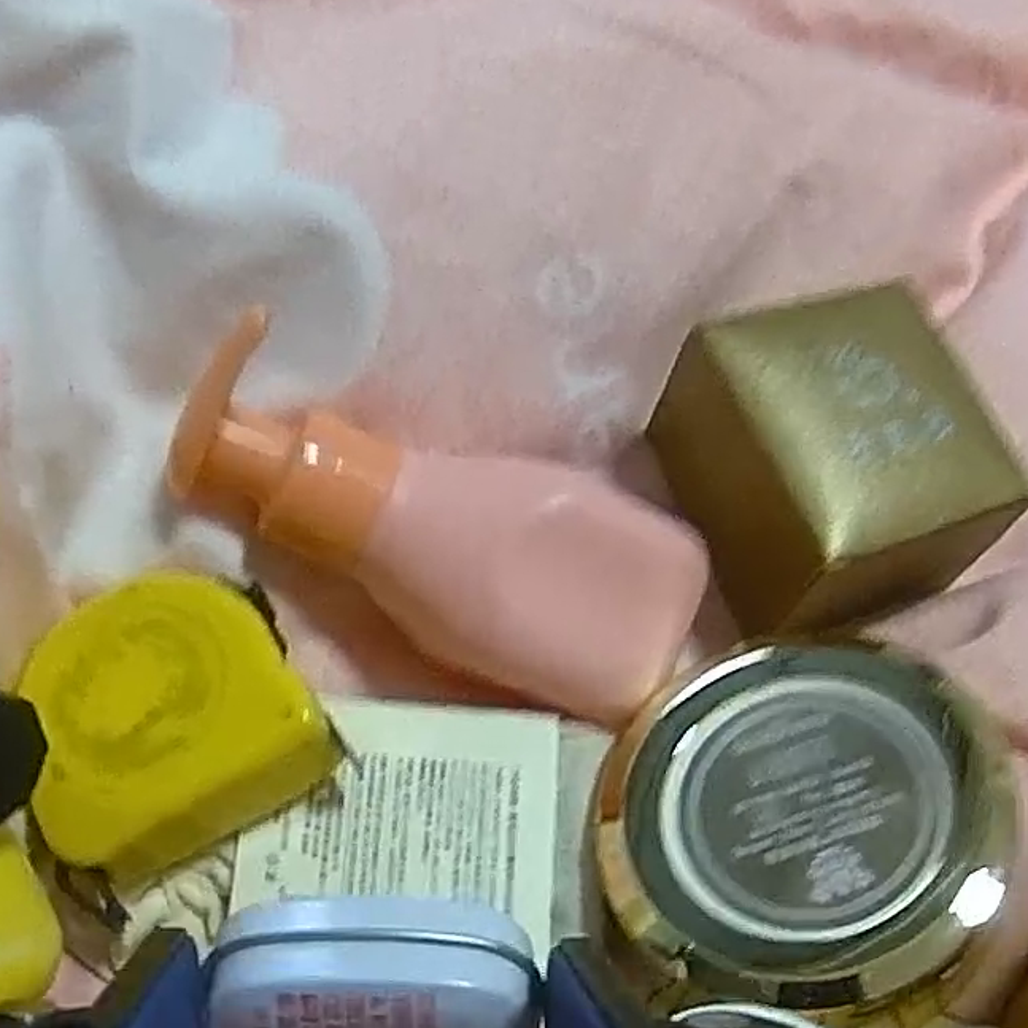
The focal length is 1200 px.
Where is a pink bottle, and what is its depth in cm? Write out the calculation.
Location: (523, 575)
Opposite edges: (185, 404), (679, 649)
Apparent size = √((679 - 185)² + (649 - 404)²) = 551 px
True size ≈ 10.1 cm
Depth = focal length · true size / apparent size = 1200 · 10.1 / 551 = 22.0 cm
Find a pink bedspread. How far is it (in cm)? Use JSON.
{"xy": [506, 45], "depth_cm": 23.6}
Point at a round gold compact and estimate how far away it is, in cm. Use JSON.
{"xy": [806, 819], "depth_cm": 19.3}
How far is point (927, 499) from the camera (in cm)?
21.3
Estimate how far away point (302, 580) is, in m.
0.228
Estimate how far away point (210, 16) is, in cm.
21.8
